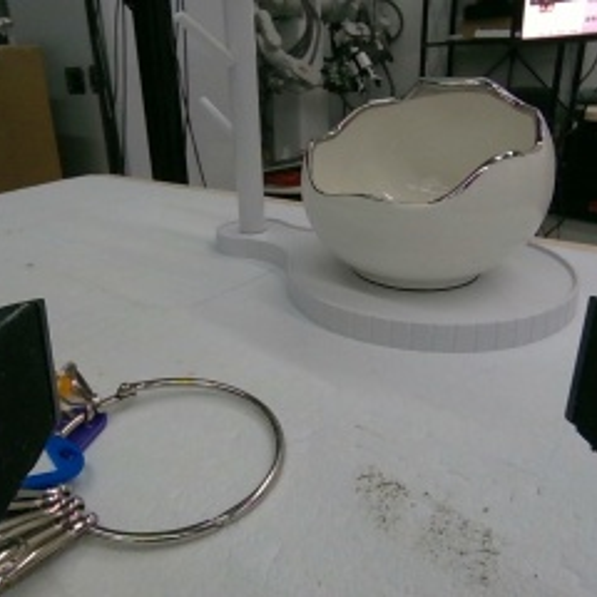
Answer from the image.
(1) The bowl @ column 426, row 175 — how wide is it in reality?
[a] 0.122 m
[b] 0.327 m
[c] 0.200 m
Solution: a
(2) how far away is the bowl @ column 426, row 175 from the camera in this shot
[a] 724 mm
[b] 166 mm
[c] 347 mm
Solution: c
